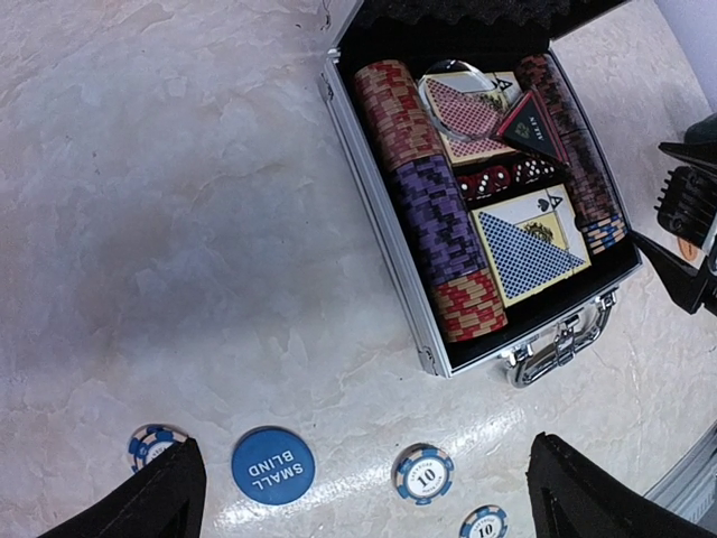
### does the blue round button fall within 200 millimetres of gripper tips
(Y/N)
Y

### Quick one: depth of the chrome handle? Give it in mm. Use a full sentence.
The picture puts the chrome handle at a depth of 259 millimetres.

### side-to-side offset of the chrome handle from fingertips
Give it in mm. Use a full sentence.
The arm's lateral step to align the jaws with the chrome handle is 133 millimetres right.

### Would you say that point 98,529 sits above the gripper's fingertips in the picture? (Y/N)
N.

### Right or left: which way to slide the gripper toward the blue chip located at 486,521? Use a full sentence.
To reach the blue chip located at 486,521, the hand has to go right.

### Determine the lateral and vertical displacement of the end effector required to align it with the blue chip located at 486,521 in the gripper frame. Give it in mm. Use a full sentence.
The in-plane displacement from the gripper axis to the blue chip located at 486,521 amounts to 90 millimetres right and 178 millimetres down.

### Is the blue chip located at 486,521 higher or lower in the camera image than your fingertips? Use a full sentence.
The blue chip located at 486,521 is lower in the camera image.

